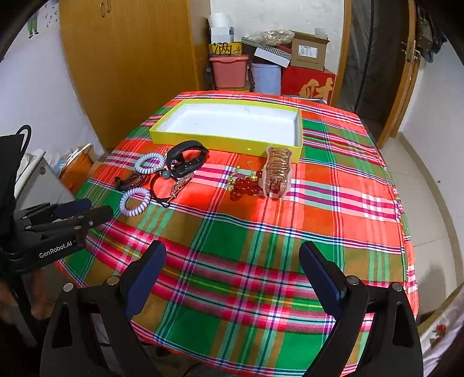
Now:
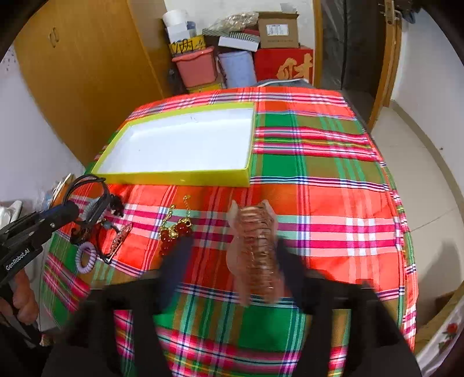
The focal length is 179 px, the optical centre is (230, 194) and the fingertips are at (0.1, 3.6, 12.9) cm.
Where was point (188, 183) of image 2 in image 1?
[250, 152]
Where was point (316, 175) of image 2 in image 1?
[341, 164]
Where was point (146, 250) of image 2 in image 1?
[212, 196]
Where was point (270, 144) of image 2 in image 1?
[307, 140]
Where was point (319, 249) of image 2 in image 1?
[346, 209]
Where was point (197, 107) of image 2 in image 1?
[249, 102]
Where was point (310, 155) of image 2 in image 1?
[336, 152]
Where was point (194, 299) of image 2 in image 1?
[261, 234]
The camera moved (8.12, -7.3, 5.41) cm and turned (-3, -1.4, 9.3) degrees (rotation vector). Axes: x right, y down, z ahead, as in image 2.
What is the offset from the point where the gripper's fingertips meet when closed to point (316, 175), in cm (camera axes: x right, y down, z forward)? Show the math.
Match in image 1: (341, 164)
Lens distortion: too large to triangulate
Estimated depth: about 20.4 cm
Right of the camera: about 10.6 cm
Down from the camera: about -2.4 cm
Offset = (right, down, depth) - fingertips = (10.6, -2.4, 20.4) - (0.1, 3.6, 12.9) = (10.5, -6.0, 7.5) cm
Between the fingers? no
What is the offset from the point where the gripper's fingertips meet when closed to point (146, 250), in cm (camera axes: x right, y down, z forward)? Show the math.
Match in image 1: (212, 196)
Lens distortion: too large to triangulate
Estimated depth: about 18.7 cm
Right of the camera: about -10.0 cm
Down from the camera: about 6.6 cm
Offset = (right, down, depth) - fingertips = (-10.0, 6.6, 18.7) - (0.1, 3.6, 12.9) = (-10.1, 3.0, 5.8) cm
Between the fingers? no
